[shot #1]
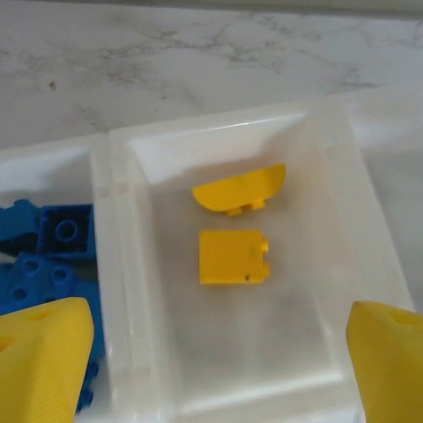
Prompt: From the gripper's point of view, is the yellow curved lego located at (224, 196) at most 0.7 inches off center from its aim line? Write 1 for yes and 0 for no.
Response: 0

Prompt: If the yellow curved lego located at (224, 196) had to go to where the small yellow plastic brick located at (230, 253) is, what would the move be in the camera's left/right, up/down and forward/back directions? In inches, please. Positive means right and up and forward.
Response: 0.1, -1.4, -0.5

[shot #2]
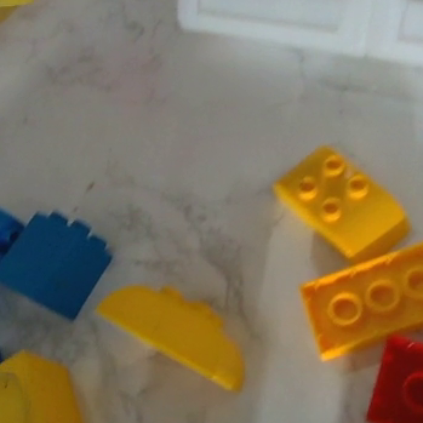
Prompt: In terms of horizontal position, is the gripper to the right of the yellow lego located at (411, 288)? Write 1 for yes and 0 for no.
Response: 0

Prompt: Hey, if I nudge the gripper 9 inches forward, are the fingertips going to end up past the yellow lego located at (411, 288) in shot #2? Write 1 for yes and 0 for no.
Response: 1

